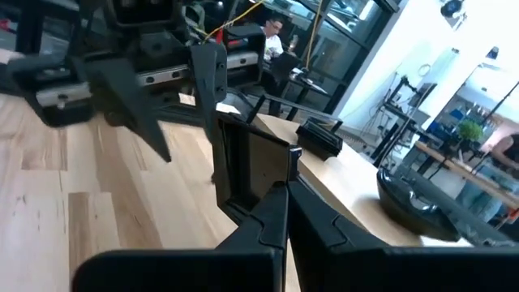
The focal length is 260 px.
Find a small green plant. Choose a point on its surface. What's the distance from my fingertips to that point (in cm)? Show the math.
Where the fingertips would meet: pixel (290, 190), depth ≈ 10.9 cm
Small green plant: pixel (469, 129), depth ≈ 278.7 cm
Ahead = object depth - fingertip depth = 278.7 - 10.9 = 267.8 cm
Right of the fingertips ≈ 217.9 cm
Down from the fingertips ≈ -19.3 cm
Total distance = √(ahead² + right² + down²) = √(267.8² + 217.9² + (-19.3)²) = 345.8 cm
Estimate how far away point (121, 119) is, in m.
0.198
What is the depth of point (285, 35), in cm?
336.7
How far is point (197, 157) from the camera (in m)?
0.496
